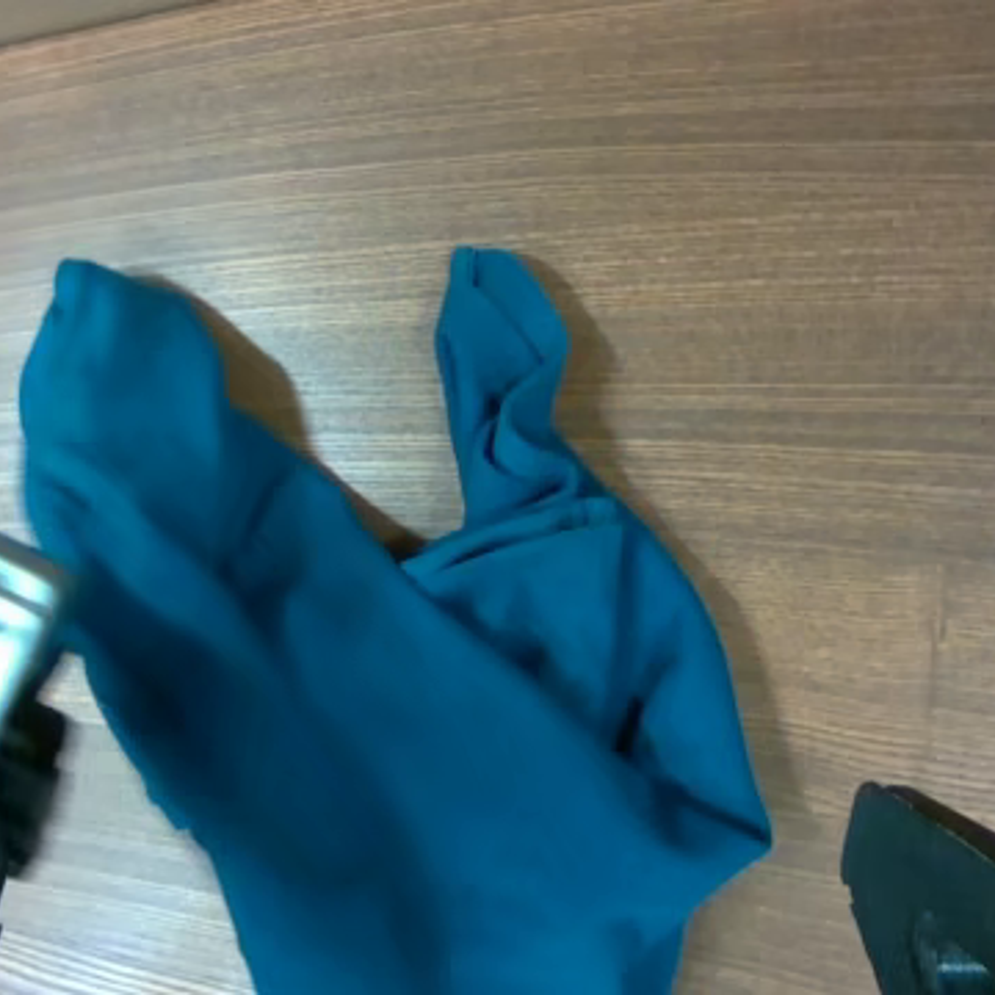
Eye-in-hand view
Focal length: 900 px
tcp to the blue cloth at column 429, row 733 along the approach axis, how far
The gripper's remaining advance to be level with the blue cloth at column 429, row 733 is 23.6 centimeters.

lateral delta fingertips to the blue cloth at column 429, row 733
For the fingers to line up with the blue cloth at column 429, row 733, the hand should shift 0.7 centimeters left.

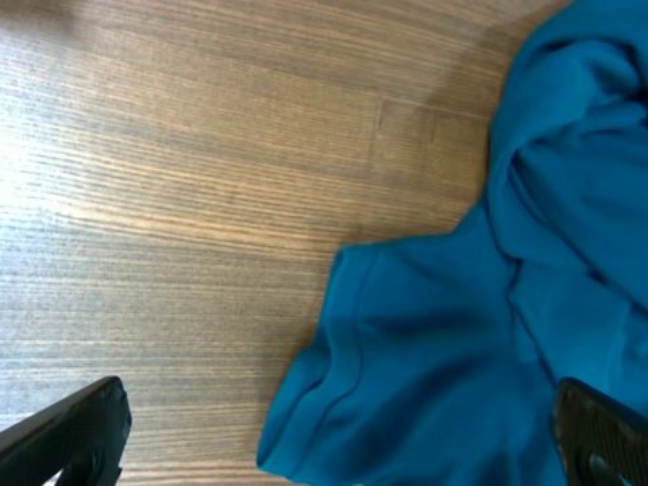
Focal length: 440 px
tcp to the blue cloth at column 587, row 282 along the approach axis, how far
The gripper's remaining advance to be level with the blue cloth is 17.3 centimeters.

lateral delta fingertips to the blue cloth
For the fingers to line up with the blue cloth, the hand should shift 15.9 centimeters right.

